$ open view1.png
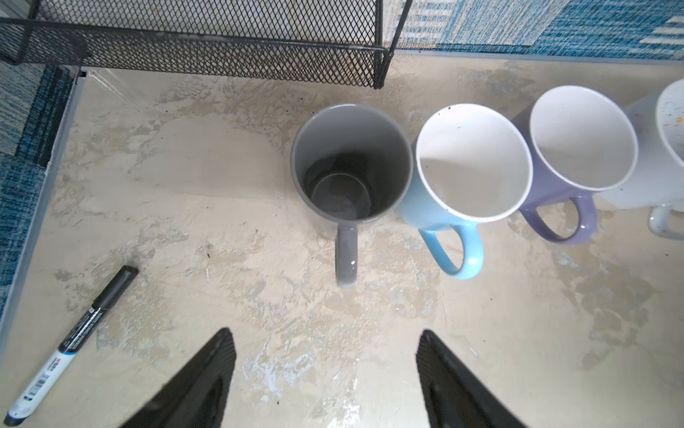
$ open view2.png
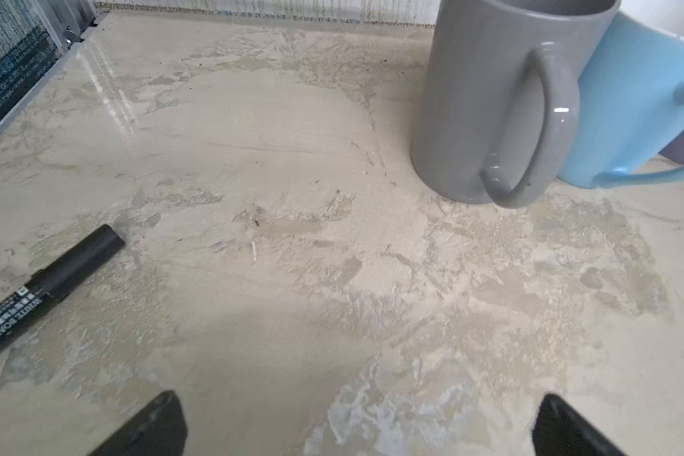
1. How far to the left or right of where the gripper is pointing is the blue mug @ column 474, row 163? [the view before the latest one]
right by 0.131 m
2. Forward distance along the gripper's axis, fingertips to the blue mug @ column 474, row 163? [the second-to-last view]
0.142 m
